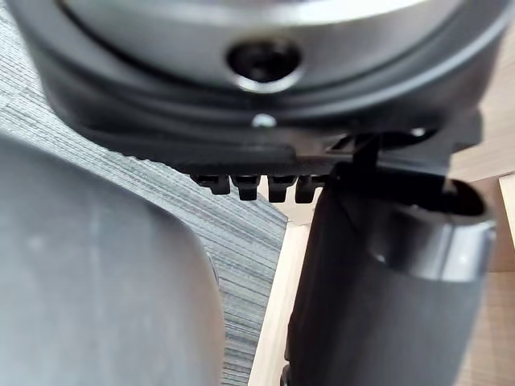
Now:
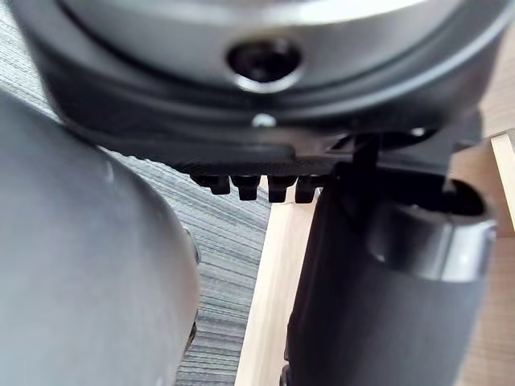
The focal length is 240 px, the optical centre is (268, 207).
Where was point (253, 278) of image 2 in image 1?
[266, 296]
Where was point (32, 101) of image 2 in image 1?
hidden
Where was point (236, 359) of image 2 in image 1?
[247, 375]
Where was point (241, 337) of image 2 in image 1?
[251, 354]
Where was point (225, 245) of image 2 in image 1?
[242, 262]
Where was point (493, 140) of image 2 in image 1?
[501, 179]
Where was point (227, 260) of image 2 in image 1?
[242, 276]
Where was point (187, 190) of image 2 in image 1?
[210, 208]
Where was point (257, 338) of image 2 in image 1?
[268, 356]
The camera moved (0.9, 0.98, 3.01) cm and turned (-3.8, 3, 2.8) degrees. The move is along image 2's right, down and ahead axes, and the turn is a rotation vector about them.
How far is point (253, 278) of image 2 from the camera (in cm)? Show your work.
Match in image 1: (266, 296)
Lens distortion: small
With the camera's turn undone = (266, 296) rotated by (3.8, -3, -2.8) degrees = (257, 279)
Shift in x = 257 - 253 = 4 px, too small to triangulate
Estimated depth: about 53.7 cm
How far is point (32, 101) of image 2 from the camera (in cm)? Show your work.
Match in image 1: hidden, so can't triangulate
Estimated depth: about 36.4 cm
